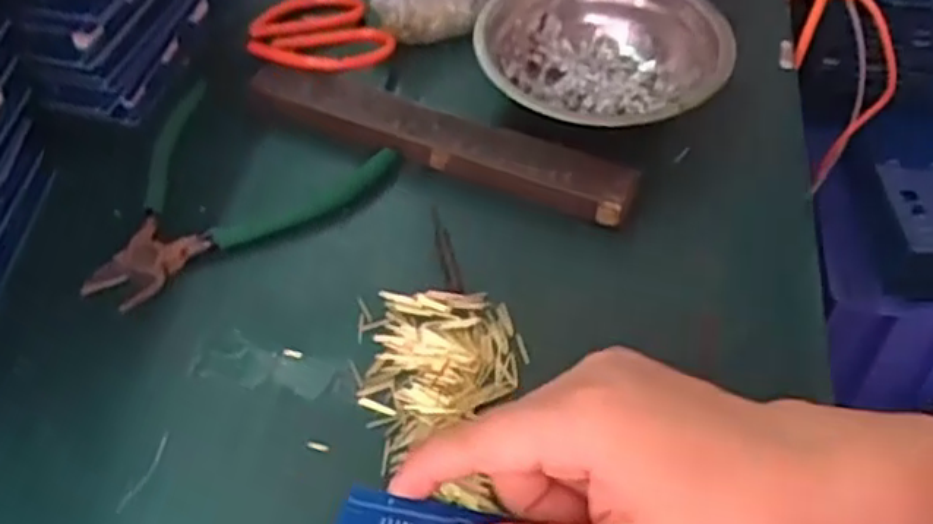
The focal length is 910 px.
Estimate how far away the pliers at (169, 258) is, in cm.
43.0
